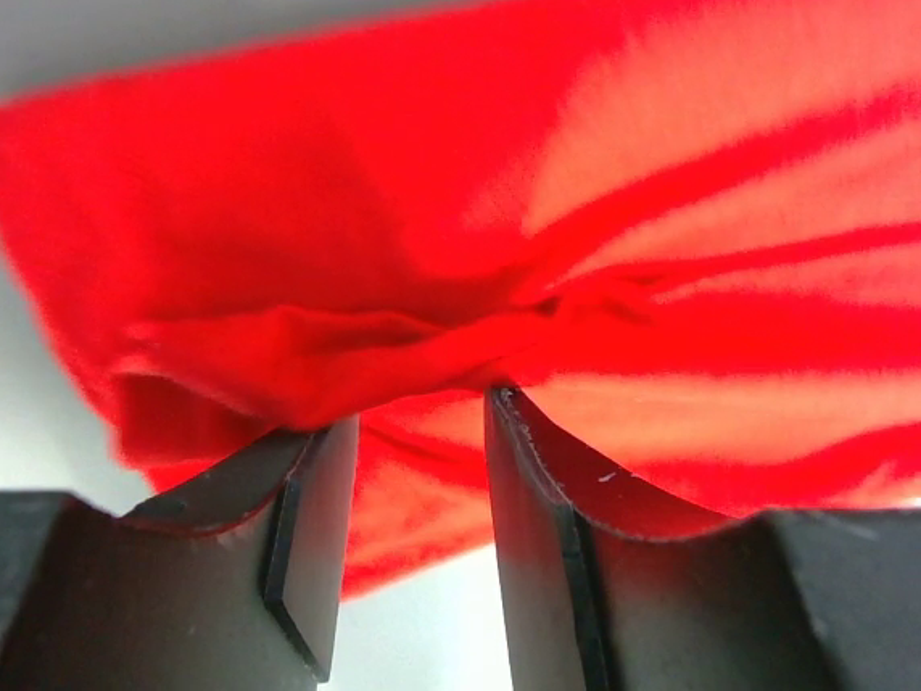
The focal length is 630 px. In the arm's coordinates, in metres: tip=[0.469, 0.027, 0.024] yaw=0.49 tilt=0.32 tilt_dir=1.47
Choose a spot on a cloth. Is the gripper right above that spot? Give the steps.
Cloth: pixel (619, 198)
Spot straight below the gripper: (418, 386)
Error right in the picture ~ 0.044 m
Error up in the picture ~ 0.042 m
Picture right, in the arm's axes = (cos(yaw), sin(yaw)) = (cos(0.49), sin(0.49)) = (0.882, 0.471)
Picture up, in the arm's axes = (-sin(yaw), cos(yaw)) = (-0.471, 0.882)
Move = error right * picture right + error up * picture up = 0.044 * (0.882, 0.471) + 0.042 * (-0.471, 0.882) = (0.019, 0.058) m
New position = tip + move = (0.469, 0.027) + (0.019, 0.058) = (0.488, 0.085) m
Length of the move = sqrt(0.019**2 + 0.058**2) = 0.061 m
Lined up (within 0.02 m)? 0.061 >= 0.02, so no
